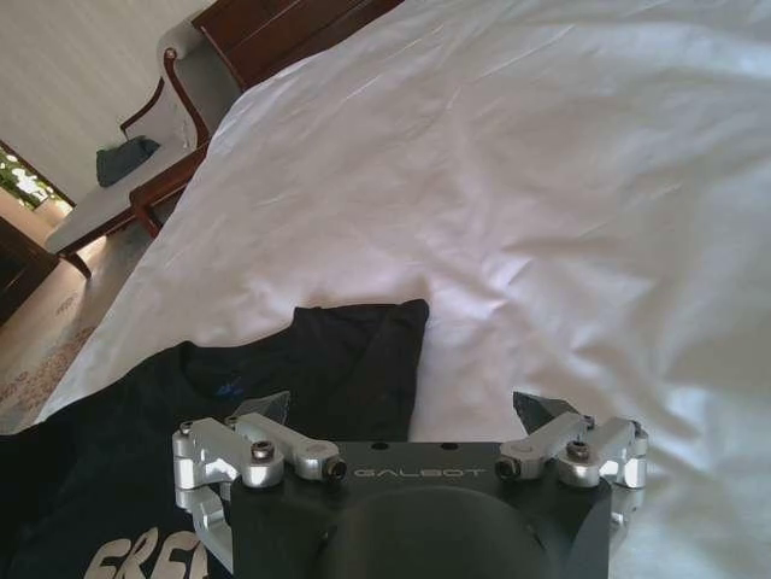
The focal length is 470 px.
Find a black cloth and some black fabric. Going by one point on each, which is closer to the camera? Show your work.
Black cloth: at (87, 481), depth ~ 46.6 cm
Black fabric: at (116, 162), depth ~ 330.6 cm
Compare the depths: 46.6 < 330.6
Answer: black cloth
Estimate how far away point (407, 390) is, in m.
0.34
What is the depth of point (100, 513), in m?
0.42
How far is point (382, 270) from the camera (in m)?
0.46
